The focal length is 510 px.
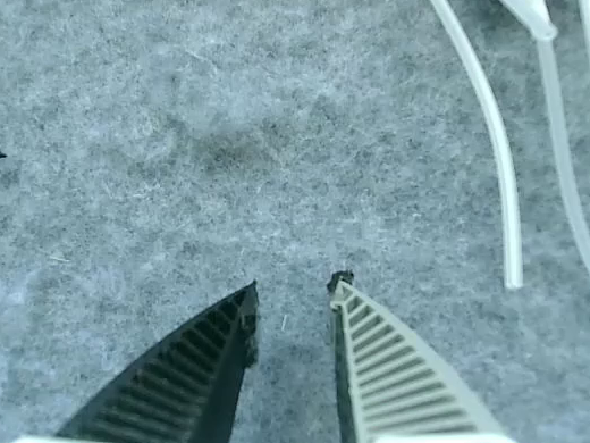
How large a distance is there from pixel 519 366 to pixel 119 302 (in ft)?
0.34

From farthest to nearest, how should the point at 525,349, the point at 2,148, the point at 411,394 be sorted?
the point at 2,148, the point at 525,349, the point at 411,394

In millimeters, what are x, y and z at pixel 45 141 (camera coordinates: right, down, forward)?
(-71, -23, 144)

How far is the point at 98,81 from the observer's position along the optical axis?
0.14 metres

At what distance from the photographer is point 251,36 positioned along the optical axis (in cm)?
13.7

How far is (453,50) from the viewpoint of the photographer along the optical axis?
0.13m

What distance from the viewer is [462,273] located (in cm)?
12.7

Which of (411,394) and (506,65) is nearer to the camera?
(411,394)

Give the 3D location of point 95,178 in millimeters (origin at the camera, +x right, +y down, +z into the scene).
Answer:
(-56, -12, 141)

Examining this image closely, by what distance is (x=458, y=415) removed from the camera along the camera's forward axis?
0.08m

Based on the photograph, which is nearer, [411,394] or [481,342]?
[411,394]

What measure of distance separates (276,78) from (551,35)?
6.5 cm

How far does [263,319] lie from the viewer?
0.13 metres

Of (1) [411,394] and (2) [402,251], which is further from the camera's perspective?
(2) [402,251]

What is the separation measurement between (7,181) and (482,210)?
0.13 meters

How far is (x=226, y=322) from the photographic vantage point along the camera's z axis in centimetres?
11.6

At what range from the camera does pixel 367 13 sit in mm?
133

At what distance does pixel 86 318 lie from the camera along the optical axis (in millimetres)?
140

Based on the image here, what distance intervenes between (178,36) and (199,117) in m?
0.02

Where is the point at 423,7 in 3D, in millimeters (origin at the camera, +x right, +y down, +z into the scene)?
(32, -54, 131)

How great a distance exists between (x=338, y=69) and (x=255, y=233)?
0.05 meters

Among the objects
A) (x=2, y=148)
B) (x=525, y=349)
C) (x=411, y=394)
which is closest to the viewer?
(x=411, y=394)

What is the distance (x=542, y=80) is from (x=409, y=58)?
3.2 centimetres
